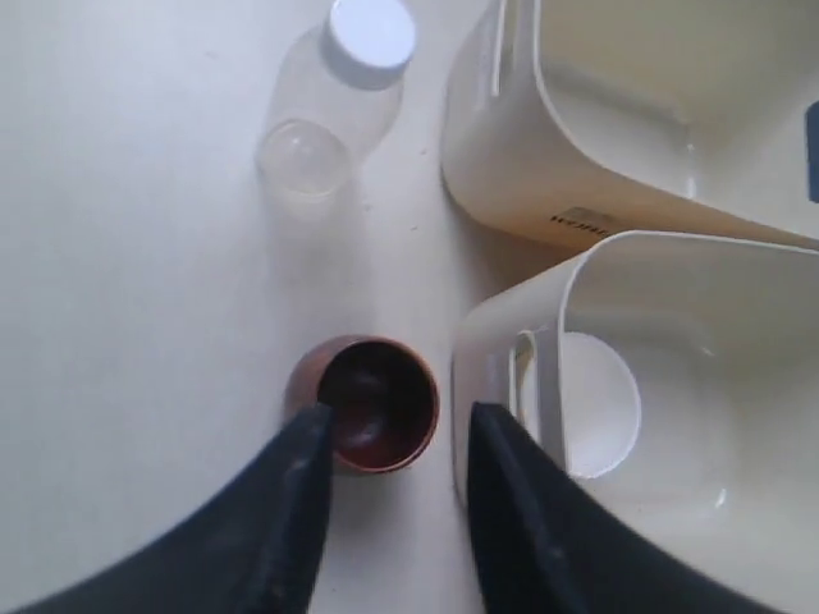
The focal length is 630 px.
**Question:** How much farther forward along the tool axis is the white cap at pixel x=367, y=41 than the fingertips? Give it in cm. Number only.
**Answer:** 17.6

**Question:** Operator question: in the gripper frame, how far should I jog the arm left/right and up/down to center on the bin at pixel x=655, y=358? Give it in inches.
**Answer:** right: 7.2; down: 5.6

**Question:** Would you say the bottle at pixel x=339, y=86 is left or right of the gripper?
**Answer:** left

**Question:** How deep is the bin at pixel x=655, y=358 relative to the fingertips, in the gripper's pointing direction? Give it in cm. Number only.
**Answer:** 30.6

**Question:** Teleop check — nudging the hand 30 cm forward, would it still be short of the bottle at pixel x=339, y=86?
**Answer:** no

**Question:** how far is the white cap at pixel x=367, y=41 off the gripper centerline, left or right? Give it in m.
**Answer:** left: 0.014

